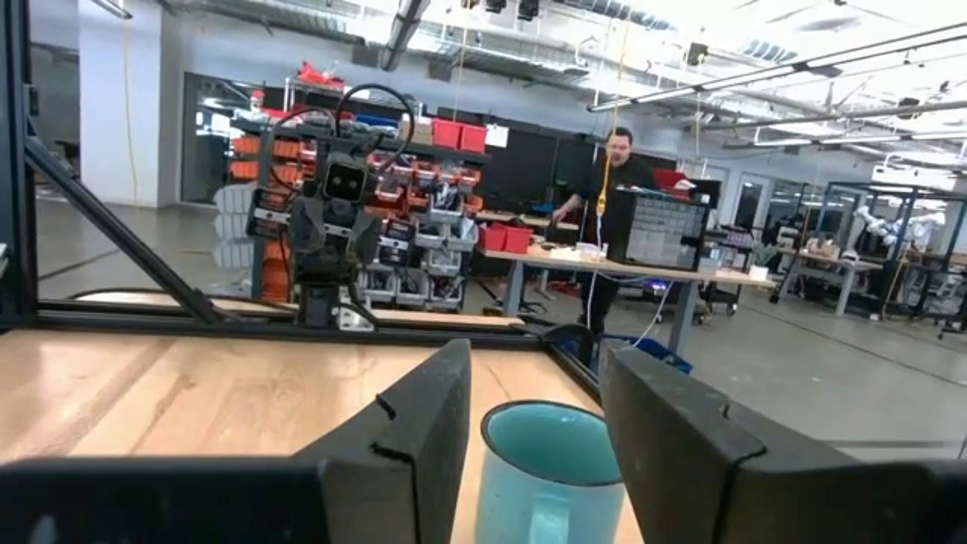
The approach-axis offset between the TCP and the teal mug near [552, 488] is 13.2 centimeters.
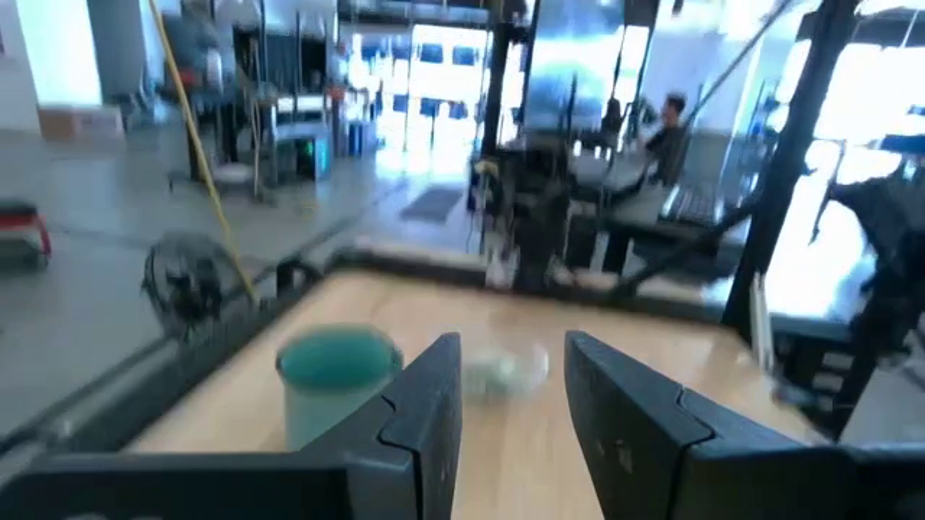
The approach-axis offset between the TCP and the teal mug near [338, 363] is 33.2 centimeters.
